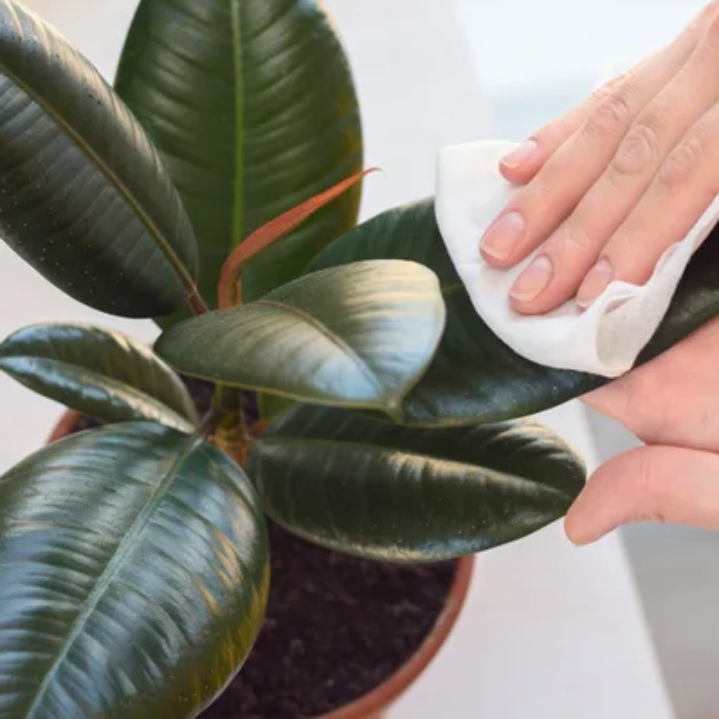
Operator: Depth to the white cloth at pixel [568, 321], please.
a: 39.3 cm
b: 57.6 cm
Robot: b
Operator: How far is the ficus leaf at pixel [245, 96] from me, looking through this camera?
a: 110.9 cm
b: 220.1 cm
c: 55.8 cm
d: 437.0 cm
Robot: c
